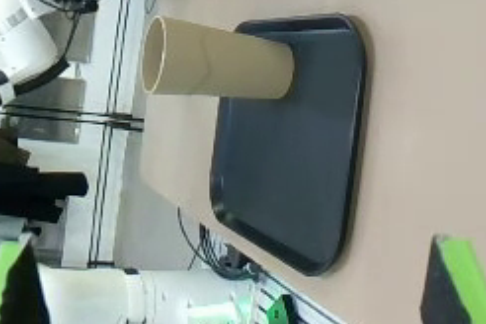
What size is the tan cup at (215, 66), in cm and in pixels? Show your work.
Actual size ≈ 17.0 cm
Edge pixels: (144, 52), (291, 81)
Apparent size = √((291 − 144)² + (81 − 52)²) = 150 px
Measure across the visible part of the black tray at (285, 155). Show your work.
Actual size ≈ 26.6 cm
Edge pixels: (274, 254), (300, 18)
Apparent size = √((300 − 274)² + (254 − 18)²) = 237 px
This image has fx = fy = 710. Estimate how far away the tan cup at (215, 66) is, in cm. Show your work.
Distance from the camera = focal length × actual size ÷ apparent size = 710 × 17.0 ÷ 150 = 80.5 cm
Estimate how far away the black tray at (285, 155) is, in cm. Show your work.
Distance from the camera = focal length × actual size ÷ apparent size = 710 × 26.6 ÷ 237 = 79.7 cm
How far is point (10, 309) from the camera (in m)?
0.118
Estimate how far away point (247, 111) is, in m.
0.902
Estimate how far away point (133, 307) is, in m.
1.122
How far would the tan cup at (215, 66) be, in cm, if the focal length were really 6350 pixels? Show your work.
Distance from the camera = focal length × actual size ÷ apparent size = 6350 × 17.0 ÷ 150 = 719.7 cm
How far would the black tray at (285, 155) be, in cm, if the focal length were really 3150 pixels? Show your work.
Distance from the camera = focal length × actual size ÷ apparent size = 3150 × 26.6 ÷ 237 = 353.5 cm
